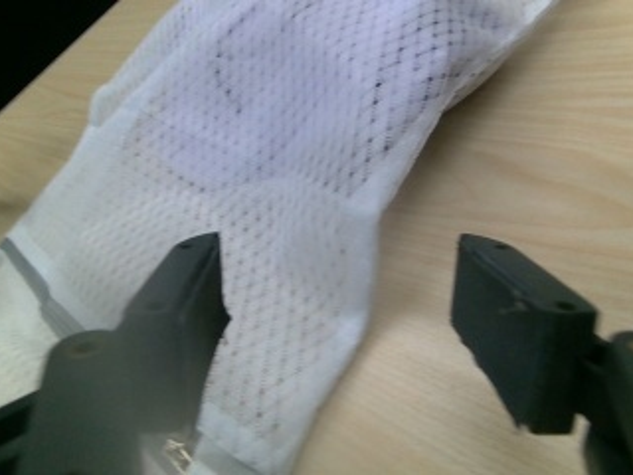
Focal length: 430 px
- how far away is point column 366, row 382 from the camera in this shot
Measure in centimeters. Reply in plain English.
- 15.4 centimetres or so.
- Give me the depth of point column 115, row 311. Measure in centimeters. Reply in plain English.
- Maybe 20.7 centimetres.
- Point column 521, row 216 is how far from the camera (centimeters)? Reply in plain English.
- That's 16.6 centimetres.
